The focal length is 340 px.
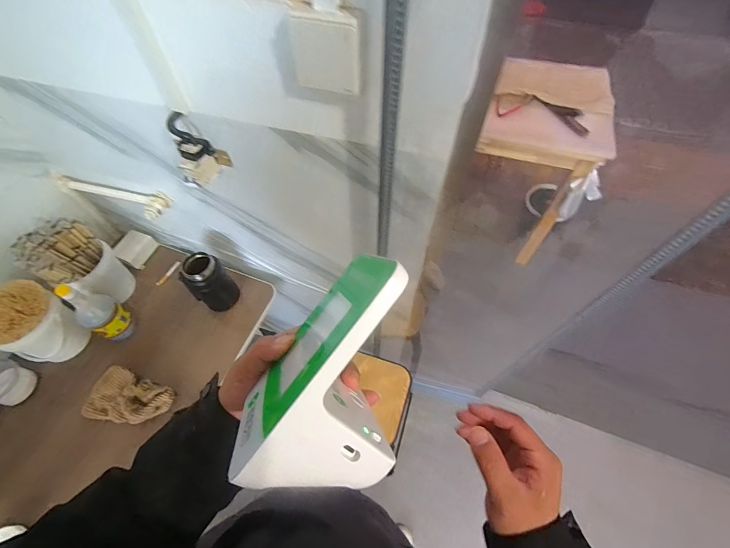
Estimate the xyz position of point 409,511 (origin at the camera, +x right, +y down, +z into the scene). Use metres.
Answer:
(0.182, 0.982, 1.402)

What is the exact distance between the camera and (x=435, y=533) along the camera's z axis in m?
1.317

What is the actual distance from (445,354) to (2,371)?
2.115m

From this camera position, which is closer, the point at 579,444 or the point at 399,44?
the point at 399,44

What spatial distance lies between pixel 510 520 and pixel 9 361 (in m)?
1.231

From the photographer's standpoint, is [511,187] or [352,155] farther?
[511,187]

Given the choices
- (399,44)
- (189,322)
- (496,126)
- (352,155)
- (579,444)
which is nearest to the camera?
(399,44)

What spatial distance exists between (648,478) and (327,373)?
2.020 m

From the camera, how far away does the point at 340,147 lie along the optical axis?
57.5 cm

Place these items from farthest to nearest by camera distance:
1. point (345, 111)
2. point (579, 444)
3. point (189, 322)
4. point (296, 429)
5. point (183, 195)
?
point (579, 444)
point (183, 195)
point (189, 322)
point (345, 111)
point (296, 429)

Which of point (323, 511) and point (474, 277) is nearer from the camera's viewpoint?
point (323, 511)

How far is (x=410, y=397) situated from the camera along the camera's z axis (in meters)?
1.574

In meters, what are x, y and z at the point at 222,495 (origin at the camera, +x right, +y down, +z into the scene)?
(-0.133, 0.207, 0.312)

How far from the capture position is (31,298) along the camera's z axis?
0.798 m

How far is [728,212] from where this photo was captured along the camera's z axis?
43.2 cm

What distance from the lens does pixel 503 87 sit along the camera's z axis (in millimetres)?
1653

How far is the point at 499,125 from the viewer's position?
4.777 feet

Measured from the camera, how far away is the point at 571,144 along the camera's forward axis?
4.624 feet

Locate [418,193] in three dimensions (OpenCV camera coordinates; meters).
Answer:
(0.091, -0.134, 0.585)

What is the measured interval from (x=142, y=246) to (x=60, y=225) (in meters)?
0.224

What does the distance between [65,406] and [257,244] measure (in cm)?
63.3

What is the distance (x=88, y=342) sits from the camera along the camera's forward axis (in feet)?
3.046

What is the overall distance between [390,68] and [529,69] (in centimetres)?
157.4
